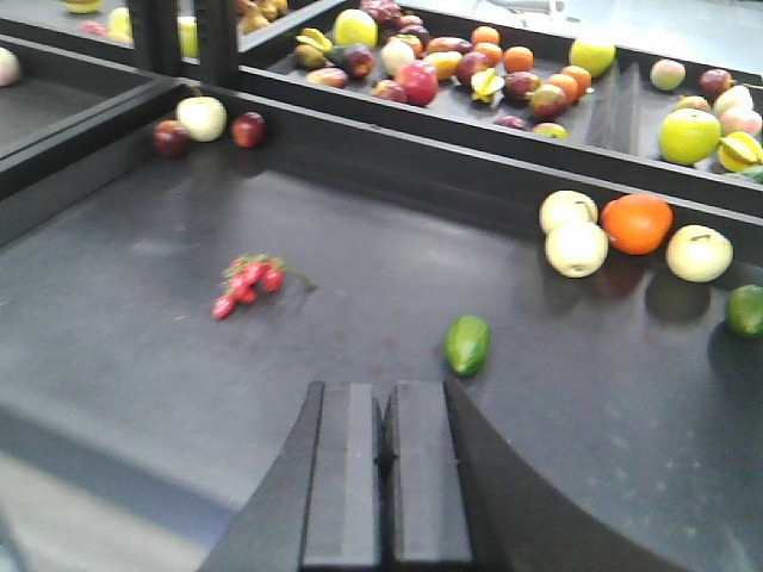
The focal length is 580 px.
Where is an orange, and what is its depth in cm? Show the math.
Location: (637, 219)
Edges: (627, 194), (650, 252)
Apparent span = sqrt((650 - 627)**2 + (252 - 194)**2) = 62 px
Actual span ~ 9.3 cm
Depth = focal length * actual span / apparent span = 580 * 9.3 / 62 = 87.0 cm
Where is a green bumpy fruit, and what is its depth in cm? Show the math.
Location: (467, 340)
Edges: (445, 344), (488, 344)
Apparent span = 488 - 445 = 43 px
Actual span ~ 4.8 cm
Depth = focal length * actual span / apparent span = 580 * 4.8 / 43 = 64.7 cm
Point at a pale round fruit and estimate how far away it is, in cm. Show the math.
Location: (698, 255)
Edges: (687, 280), (710, 228)
Apparent span = sqrt((710 - 687)**2 + (280 - 228)**2) = 57 px
Actual span ~ 8.0 cm
Depth = focal length * actual span / apparent span = 580 * 8.0 / 57 = 81.4 cm
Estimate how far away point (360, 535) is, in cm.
7.8
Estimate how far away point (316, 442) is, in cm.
9.8
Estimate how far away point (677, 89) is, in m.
1.522
